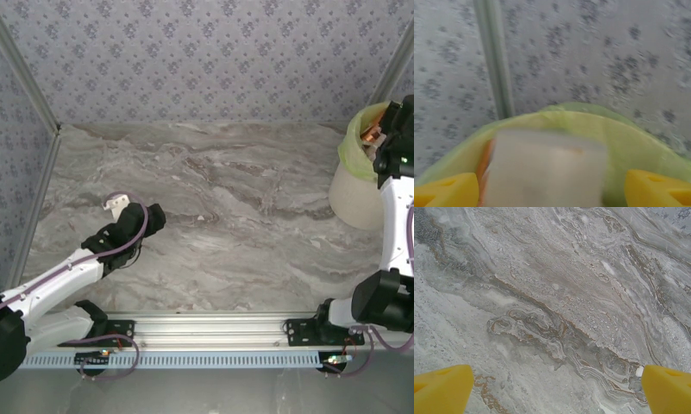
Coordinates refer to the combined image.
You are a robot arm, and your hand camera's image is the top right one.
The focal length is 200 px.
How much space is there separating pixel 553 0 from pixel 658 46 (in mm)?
145

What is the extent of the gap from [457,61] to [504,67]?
3.92 inches

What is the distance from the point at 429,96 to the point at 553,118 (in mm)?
312

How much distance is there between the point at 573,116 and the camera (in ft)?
0.819

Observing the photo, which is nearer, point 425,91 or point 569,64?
point 569,64

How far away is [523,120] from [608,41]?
129 millimetres

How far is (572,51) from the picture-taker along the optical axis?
0.884 feet

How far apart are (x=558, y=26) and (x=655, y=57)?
13.5cm

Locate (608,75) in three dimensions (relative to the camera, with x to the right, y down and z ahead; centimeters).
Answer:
(6.5, -3.2, 23.6)

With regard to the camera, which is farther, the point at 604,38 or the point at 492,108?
the point at 492,108

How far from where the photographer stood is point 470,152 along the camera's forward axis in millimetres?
210

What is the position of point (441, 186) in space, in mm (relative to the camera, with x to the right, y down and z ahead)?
(-42, 32, 75)

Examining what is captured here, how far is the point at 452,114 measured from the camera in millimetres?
475

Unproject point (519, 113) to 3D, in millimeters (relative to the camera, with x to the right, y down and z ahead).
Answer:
(-85, 27, 518)

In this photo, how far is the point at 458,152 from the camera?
0.656 feet

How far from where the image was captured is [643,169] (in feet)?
0.770

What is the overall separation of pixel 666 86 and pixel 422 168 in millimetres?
557

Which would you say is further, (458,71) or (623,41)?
(458,71)

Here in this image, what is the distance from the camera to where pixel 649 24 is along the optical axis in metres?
0.176

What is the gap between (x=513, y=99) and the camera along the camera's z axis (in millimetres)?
507

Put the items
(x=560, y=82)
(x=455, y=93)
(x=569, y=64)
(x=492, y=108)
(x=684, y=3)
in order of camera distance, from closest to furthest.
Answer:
(x=684, y=3)
(x=569, y=64)
(x=560, y=82)
(x=455, y=93)
(x=492, y=108)

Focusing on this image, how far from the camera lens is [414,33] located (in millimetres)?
346

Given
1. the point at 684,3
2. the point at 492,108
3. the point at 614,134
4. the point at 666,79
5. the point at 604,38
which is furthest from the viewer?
the point at 492,108
